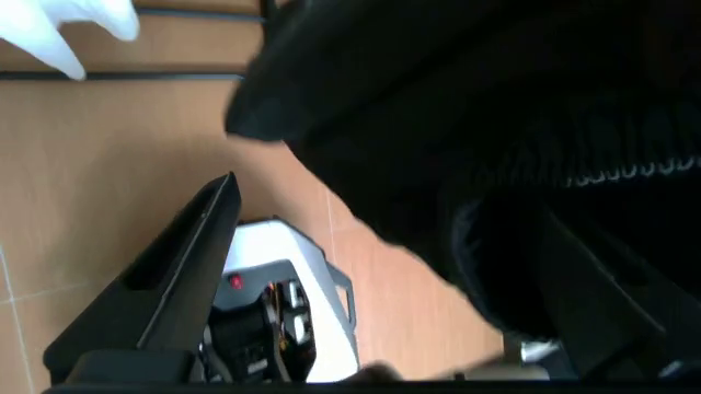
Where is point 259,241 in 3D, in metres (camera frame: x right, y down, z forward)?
(-0.204, 0.107, 0.828)

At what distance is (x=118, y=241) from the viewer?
905 millimetres

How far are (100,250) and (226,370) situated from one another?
1.445ft

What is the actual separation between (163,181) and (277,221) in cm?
35.2

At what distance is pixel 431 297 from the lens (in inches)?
55.32

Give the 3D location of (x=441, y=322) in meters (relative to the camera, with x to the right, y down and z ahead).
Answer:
(0.376, 0.512, 1.437)

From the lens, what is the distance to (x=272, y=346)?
2.751 ft

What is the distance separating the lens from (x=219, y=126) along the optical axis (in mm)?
1004

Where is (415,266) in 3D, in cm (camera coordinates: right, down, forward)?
(25.5, 27.0, 135.8)

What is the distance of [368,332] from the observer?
4.176ft

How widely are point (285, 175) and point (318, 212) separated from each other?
0.530 ft

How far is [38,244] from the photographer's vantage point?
82.9cm

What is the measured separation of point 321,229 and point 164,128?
0.539 m

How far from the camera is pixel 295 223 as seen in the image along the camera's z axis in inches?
44.42

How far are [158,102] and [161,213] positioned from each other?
292 millimetres

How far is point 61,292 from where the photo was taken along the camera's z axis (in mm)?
854

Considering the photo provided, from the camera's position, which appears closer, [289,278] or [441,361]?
[289,278]

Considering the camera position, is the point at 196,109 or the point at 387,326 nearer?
the point at 196,109

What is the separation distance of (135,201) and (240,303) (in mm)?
391

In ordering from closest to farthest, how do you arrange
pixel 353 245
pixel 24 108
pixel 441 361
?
1. pixel 24 108
2. pixel 353 245
3. pixel 441 361

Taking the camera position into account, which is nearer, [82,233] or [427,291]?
[82,233]

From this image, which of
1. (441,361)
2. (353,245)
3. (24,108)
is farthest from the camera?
(441,361)

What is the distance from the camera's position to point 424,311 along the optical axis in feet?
4.564
